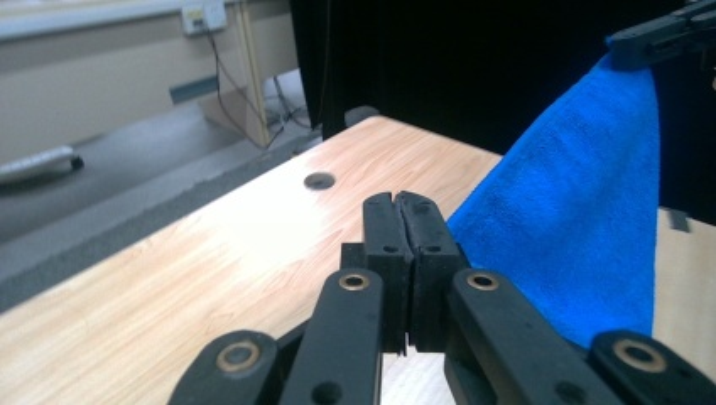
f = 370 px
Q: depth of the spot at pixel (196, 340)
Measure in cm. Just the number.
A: 36.0
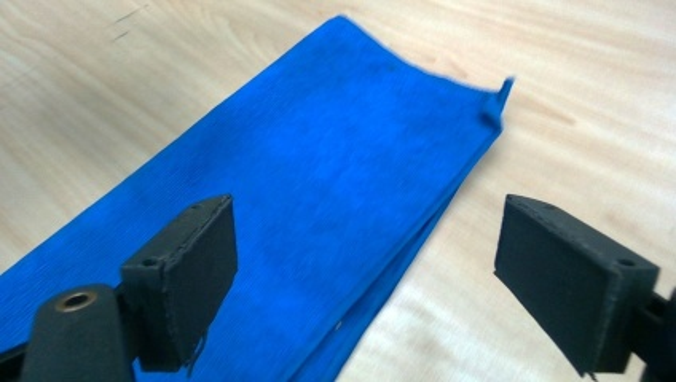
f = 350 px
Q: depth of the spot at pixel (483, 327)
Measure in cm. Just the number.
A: 15.5
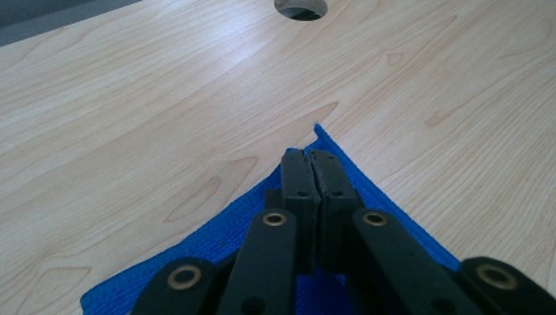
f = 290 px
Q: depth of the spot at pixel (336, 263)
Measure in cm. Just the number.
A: 8.0
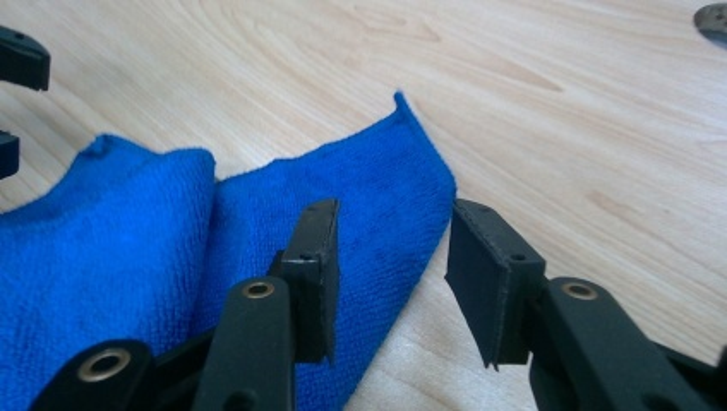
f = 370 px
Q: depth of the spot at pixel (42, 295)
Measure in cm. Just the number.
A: 12.8
